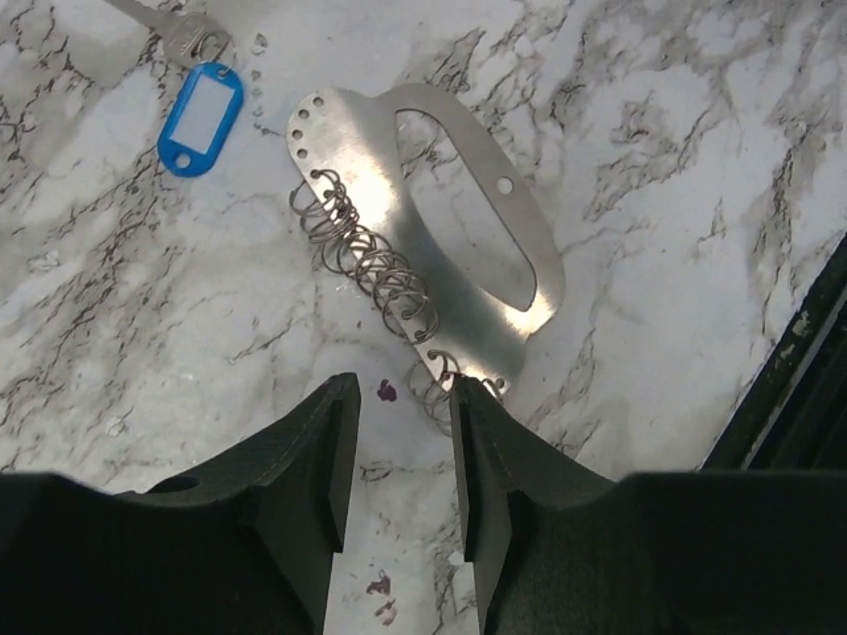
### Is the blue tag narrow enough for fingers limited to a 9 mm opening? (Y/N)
N.

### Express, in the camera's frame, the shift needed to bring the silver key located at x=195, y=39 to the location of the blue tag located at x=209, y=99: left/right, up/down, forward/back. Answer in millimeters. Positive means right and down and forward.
(8, 27, -3)

